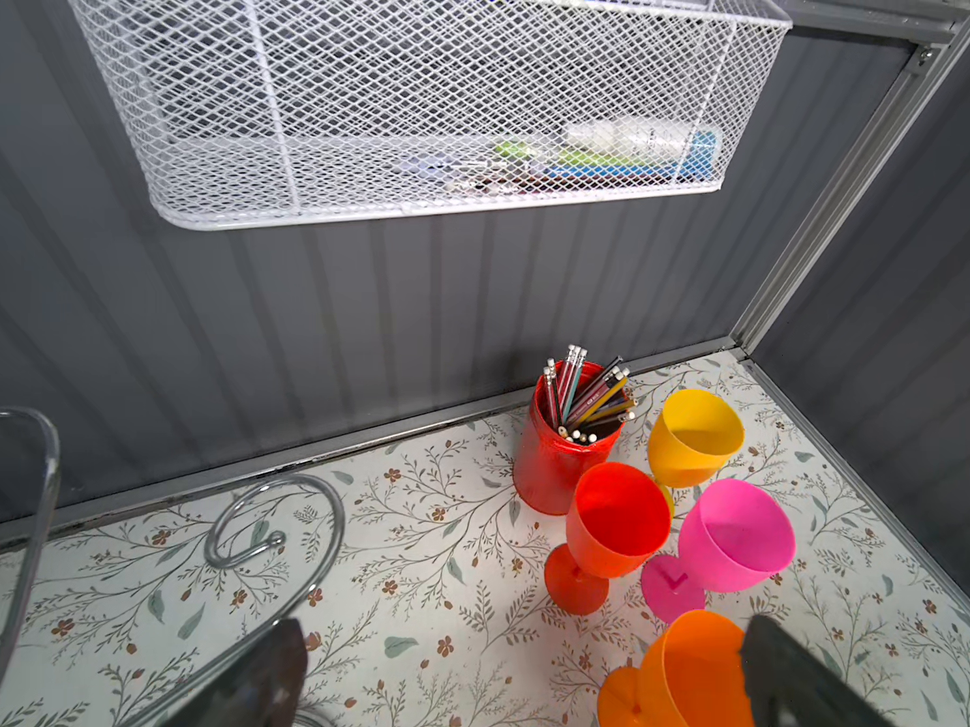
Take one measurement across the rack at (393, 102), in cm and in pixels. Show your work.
True size: about 38.3 cm
Edge pixels: (119, 114), (750, 114)
Size in pixels = 750 - 119 = 631 px
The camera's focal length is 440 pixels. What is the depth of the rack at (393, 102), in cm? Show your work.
Depth = focal length * true size / size in pixels = 440 * 38.3 / 631 = 26.7 cm
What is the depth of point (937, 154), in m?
0.546
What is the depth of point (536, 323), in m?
0.594
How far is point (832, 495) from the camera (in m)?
0.626
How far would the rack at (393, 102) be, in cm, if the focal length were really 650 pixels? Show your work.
Depth = focal length * true size / size in pixels = 650 * 38.3 / 631 = 39.5 cm
